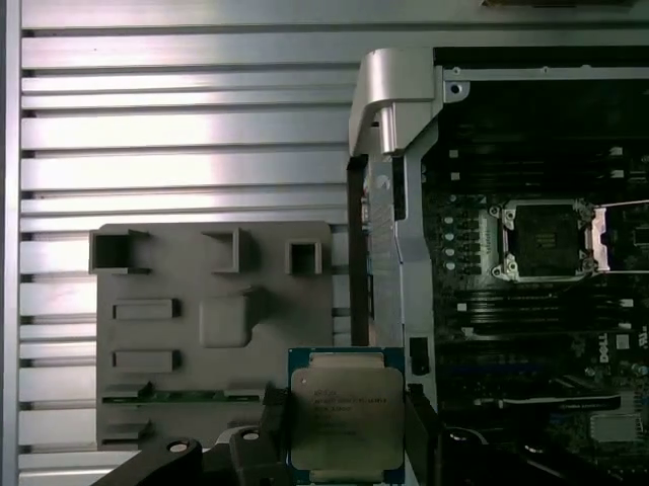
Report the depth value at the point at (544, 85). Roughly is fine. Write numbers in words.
Twenty-three centimetres.

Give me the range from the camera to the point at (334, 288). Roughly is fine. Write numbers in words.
Thirty-eight centimetres.

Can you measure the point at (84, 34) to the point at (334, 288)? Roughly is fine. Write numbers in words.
Thirty-five centimetres.

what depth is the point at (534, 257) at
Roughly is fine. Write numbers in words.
Thirty-six centimetres.

